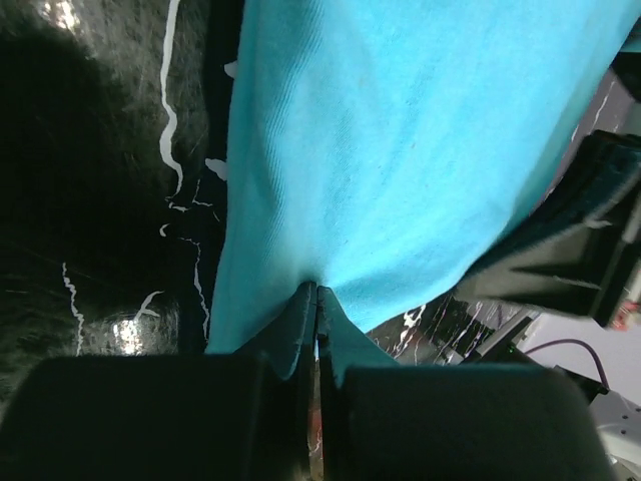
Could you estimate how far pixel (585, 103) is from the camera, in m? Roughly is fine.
Approx. 0.21 meters

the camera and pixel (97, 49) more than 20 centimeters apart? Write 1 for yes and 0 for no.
0

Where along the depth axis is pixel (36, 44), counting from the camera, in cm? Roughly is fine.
Approx. 6 centimeters

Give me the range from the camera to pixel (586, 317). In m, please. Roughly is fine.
Approx. 0.23 meters

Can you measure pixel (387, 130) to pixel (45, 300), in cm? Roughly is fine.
Approx. 11 centimeters

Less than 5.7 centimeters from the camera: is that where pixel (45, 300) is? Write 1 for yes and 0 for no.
0

